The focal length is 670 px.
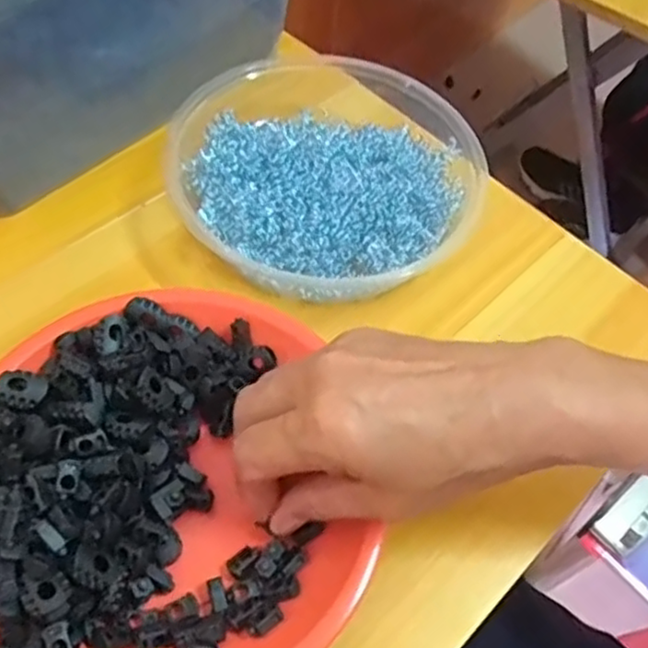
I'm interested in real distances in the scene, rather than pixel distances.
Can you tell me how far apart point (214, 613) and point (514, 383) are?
0.158 m

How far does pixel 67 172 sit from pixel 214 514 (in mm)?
238

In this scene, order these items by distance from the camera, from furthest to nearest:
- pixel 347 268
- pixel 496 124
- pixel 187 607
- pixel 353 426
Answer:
pixel 496 124 → pixel 347 268 → pixel 187 607 → pixel 353 426

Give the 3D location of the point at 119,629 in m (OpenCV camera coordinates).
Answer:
(-0.086, 0.129, 0.284)

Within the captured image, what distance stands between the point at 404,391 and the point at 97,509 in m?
0.139

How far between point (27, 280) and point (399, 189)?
0.228m

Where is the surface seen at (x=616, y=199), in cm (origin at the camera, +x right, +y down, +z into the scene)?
(50.4, -21.5, 116.3)

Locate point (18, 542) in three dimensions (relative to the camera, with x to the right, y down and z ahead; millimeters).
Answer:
(-122, 87, 269)

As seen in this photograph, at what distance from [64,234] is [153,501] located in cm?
19.3

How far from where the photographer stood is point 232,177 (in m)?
0.400

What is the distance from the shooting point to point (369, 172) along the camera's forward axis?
1.362ft

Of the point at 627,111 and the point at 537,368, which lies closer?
the point at 537,368

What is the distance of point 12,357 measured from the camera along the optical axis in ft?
1.072

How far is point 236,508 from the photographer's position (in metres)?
0.320

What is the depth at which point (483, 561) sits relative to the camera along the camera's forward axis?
32.7 cm

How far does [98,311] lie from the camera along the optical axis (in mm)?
343

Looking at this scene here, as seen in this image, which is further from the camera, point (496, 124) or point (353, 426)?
point (496, 124)

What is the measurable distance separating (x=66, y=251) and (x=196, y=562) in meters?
0.209

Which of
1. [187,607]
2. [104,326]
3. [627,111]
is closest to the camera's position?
[187,607]

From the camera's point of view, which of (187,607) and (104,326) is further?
(104,326)

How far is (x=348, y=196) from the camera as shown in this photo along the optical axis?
406 millimetres

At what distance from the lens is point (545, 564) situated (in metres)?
0.814

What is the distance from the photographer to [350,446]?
24.8 centimetres
